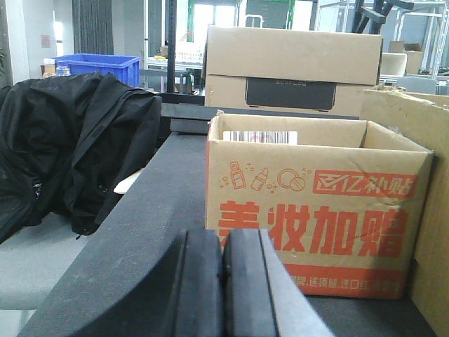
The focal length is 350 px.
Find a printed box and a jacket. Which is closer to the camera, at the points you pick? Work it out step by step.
Printed box: at (316, 211), depth ~ 33.4 cm
Jacket: at (71, 147), depth ~ 107.8 cm
Depths: 33.4 < 107.8
Closer to the camera: printed box
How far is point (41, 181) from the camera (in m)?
1.072
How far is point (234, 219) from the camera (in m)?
0.346
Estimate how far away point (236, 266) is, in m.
0.081
